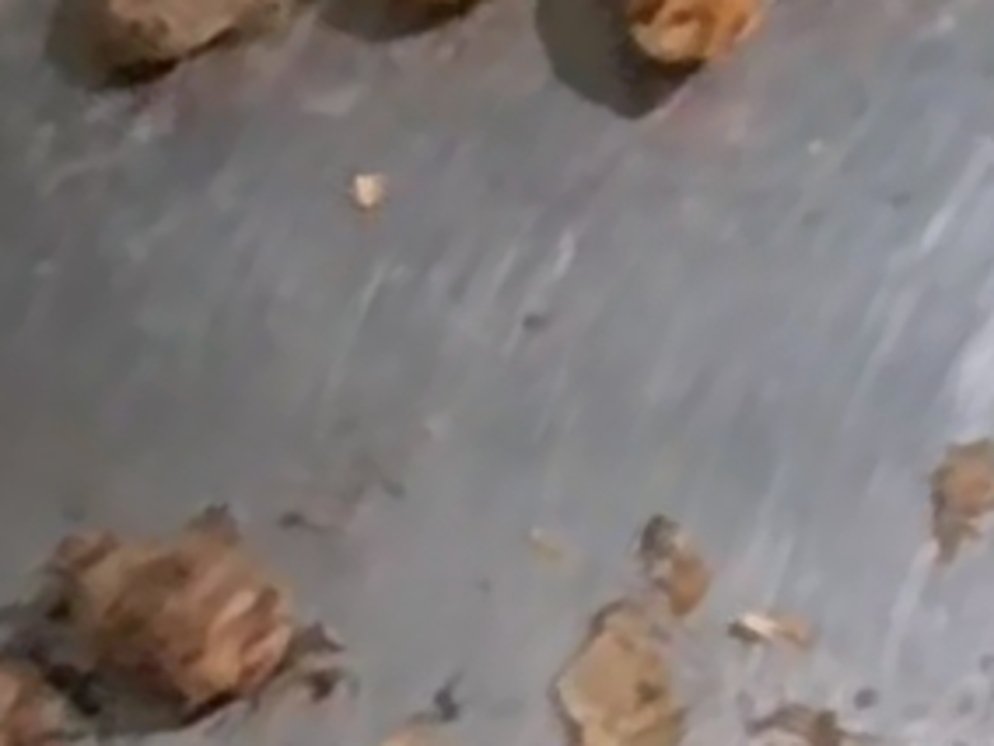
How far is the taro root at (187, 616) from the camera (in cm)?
54.9
